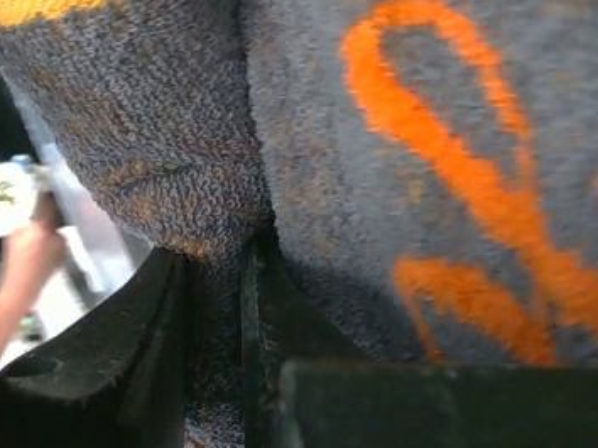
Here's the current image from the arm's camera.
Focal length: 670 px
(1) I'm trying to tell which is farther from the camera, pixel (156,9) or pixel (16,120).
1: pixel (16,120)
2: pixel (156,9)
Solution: 1: pixel (16,120)
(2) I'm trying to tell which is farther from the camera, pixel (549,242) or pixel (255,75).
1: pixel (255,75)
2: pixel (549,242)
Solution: 1: pixel (255,75)
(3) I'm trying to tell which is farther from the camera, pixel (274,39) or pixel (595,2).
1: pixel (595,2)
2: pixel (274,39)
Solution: 2: pixel (274,39)
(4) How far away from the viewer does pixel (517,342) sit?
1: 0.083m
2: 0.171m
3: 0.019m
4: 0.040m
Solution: 1: 0.083m
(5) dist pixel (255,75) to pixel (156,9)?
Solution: 0.021m
